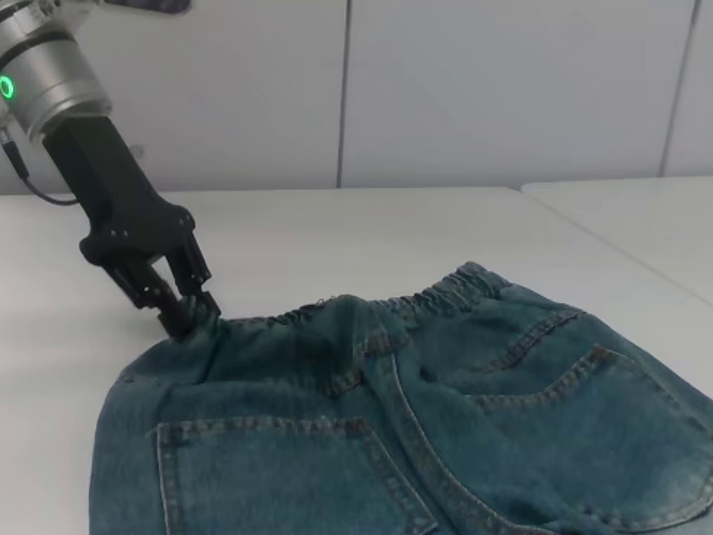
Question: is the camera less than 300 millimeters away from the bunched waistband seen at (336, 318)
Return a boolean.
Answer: False

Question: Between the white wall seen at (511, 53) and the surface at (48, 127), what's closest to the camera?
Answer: It looks like the surface at (48, 127) is nearer.

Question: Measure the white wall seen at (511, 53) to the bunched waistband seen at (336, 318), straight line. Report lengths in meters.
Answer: roughly 0.459 meters

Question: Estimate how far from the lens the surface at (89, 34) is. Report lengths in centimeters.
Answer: Its depth is about 77.8 centimeters.

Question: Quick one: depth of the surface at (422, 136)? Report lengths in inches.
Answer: Around 35.6 inches.

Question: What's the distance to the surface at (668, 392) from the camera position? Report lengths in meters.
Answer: It's roughly 0.476 meters from the lens.

